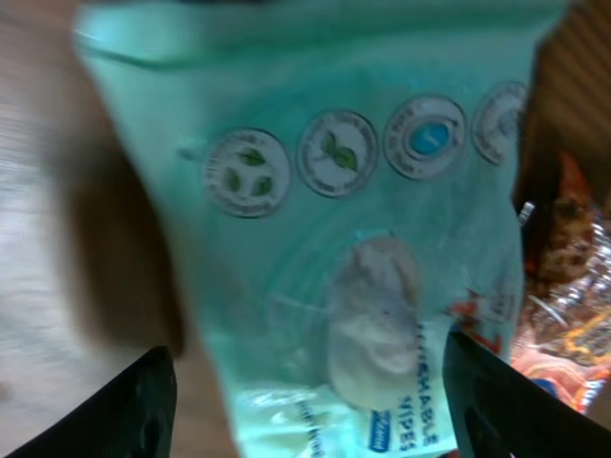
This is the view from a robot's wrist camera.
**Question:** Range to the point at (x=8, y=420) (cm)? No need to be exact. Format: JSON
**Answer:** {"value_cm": 9}

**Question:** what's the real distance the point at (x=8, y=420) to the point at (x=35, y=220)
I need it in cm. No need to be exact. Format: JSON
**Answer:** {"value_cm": 5}

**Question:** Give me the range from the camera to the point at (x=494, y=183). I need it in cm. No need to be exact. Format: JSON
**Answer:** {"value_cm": 8}

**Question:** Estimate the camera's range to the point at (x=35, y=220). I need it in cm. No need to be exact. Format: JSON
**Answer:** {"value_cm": 8}

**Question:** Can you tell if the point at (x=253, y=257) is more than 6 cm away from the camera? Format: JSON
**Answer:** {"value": true}

